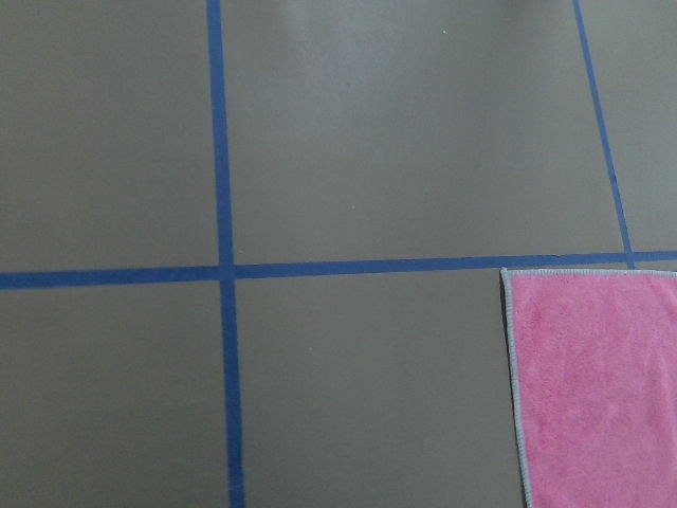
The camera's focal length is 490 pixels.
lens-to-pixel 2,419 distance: 26.9 cm
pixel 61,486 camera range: 27.4 cm
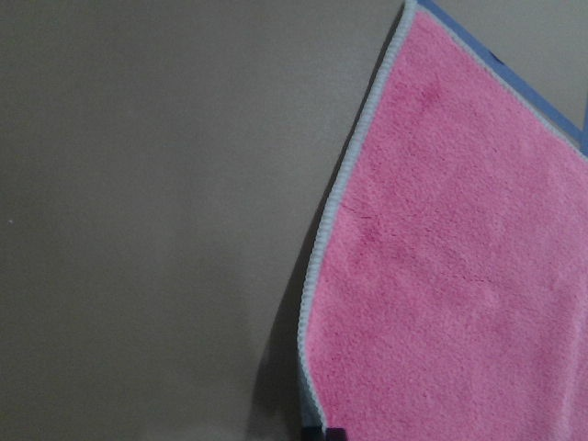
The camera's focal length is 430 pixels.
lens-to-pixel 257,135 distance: 18.3 cm
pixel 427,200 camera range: 21.8 cm
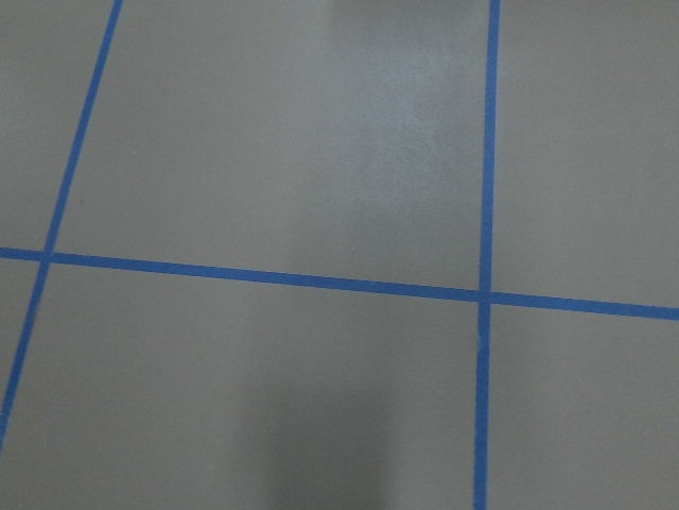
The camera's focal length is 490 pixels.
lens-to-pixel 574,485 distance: 37.7 cm
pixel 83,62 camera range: 51.8 cm
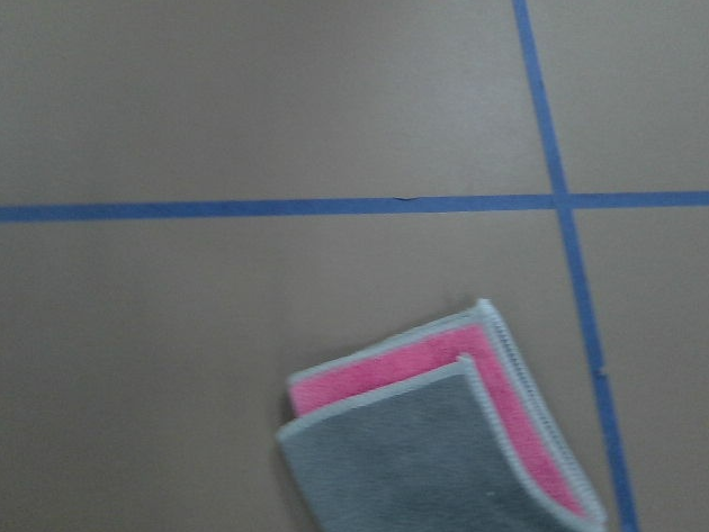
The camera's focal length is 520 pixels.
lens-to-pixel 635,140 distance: 33.9 cm
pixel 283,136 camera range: 33.3 cm
